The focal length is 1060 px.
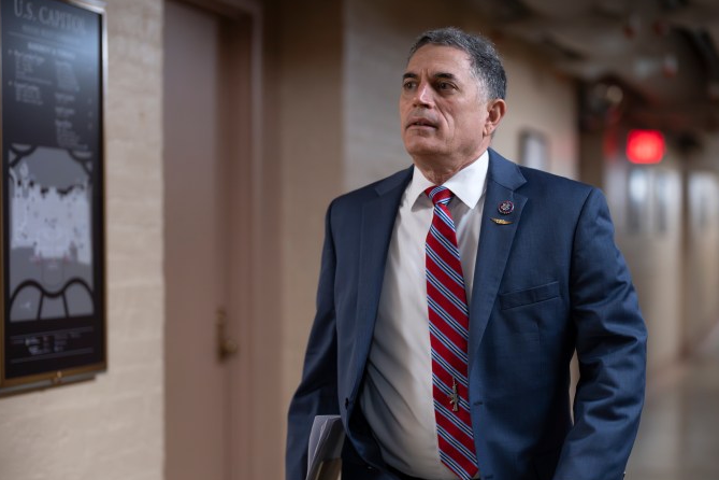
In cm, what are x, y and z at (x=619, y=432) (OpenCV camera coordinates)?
(47, 35, 189)

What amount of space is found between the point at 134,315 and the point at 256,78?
141 centimetres

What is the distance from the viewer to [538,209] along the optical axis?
6.67 ft

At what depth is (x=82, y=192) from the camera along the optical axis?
298cm

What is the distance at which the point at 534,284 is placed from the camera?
1991 mm

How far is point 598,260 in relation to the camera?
1968 millimetres

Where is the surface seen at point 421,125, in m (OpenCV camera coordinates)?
(0.12, -0.22, 2.02)

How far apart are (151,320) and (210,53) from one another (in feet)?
4.31

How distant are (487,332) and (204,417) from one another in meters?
2.36

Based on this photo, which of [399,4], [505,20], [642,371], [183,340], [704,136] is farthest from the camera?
[704,136]

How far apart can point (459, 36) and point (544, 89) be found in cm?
577

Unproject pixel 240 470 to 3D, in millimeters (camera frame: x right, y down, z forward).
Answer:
(-481, 930, 4297)

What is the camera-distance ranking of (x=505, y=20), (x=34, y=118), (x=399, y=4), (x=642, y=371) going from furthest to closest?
(x=505, y=20)
(x=399, y=4)
(x=34, y=118)
(x=642, y=371)

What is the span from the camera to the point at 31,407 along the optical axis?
2826 millimetres

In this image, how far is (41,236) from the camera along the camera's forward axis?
2.83 metres

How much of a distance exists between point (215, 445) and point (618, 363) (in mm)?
2595

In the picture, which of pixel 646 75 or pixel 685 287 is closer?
pixel 646 75

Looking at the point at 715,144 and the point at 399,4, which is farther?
the point at 715,144

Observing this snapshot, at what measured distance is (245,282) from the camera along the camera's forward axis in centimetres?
432

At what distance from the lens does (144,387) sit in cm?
328

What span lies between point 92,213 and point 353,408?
1.27 m

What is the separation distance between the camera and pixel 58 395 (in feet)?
9.62

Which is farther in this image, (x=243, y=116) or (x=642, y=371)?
(x=243, y=116)
